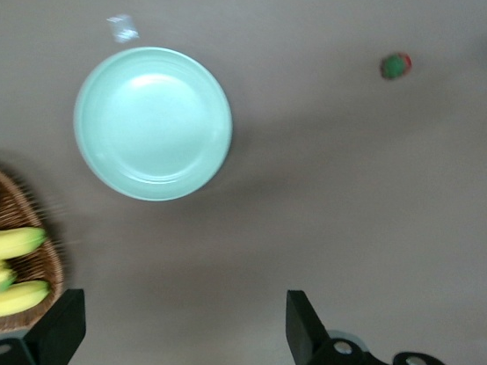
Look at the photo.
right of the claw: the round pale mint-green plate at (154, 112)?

no

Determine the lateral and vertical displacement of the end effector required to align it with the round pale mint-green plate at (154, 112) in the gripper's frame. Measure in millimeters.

61 left, 111 up

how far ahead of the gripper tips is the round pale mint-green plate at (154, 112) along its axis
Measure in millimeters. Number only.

294

